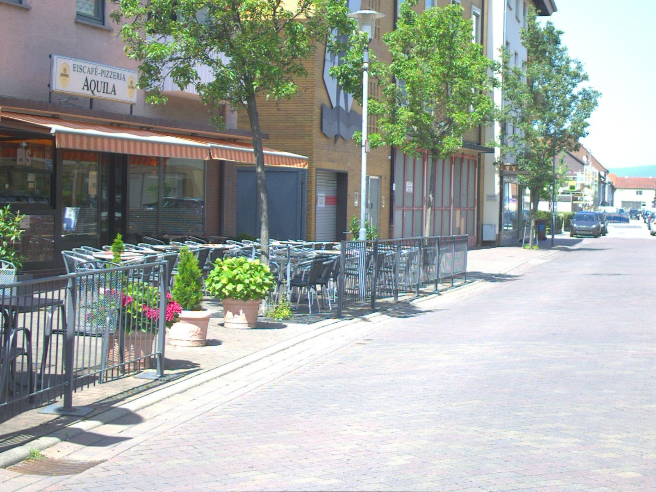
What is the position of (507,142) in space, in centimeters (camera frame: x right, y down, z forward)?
(685, -392, 5354)

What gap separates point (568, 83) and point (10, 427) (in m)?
45.7

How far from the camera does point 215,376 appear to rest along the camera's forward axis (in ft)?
41.9

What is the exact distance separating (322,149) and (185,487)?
2872 cm

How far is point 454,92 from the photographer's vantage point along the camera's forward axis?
1217 inches

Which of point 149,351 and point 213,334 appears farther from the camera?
point 213,334

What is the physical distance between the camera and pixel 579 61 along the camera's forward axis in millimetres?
53371

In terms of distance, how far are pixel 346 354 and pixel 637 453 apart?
5.86 meters

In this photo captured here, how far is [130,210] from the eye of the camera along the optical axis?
26961 millimetres

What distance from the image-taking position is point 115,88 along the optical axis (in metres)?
24.4

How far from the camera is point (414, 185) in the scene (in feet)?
146

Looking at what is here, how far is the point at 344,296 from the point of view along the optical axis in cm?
2289

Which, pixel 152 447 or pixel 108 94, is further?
pixel 108 94

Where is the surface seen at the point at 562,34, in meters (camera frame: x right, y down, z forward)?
(8.86, -7.94, 53.14)

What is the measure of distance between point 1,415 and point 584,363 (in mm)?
6303

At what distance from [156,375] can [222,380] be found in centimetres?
62

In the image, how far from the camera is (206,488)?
8045mm

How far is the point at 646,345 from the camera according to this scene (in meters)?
16.0

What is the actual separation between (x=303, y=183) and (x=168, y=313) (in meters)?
24.1

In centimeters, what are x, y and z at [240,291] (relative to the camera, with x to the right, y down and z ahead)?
(-102, 53, 1646)

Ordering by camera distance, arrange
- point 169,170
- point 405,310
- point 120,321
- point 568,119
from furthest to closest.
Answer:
point 568,119 → point 169,170 → point 405,310 → point 120,321

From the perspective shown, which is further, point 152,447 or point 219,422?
point 219,422

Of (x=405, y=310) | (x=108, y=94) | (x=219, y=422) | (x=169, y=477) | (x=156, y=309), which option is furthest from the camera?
(x=108, y=94)
